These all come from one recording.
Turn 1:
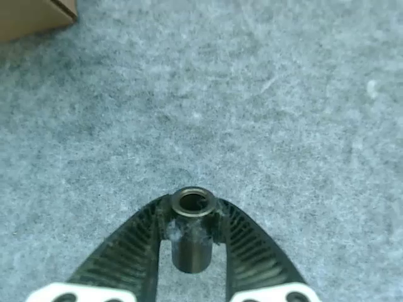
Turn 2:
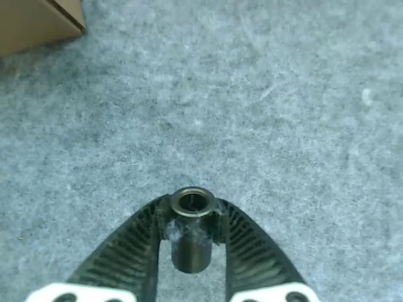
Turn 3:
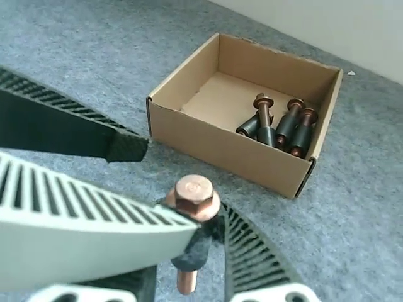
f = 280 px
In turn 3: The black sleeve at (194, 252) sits 11.4 cm from the camera.
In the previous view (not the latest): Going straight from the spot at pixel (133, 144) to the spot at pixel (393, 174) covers 14.5 cm.
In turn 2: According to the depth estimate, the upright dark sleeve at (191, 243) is 11.1 cm from the camera.
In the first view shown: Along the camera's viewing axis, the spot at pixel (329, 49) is 15.1 cm out.
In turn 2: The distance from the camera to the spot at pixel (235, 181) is 16.0 cm.
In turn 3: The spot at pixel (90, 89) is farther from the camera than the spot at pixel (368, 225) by 10.2 cm.
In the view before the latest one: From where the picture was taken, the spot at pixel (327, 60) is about 15.8 cm away.
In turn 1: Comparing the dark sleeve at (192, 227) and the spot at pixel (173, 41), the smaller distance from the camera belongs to the dark sleeve at (192, 227).
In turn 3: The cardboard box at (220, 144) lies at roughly 24.2 cm from the camera.
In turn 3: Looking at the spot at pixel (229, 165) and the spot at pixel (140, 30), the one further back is the spot at pixel (140, 30).
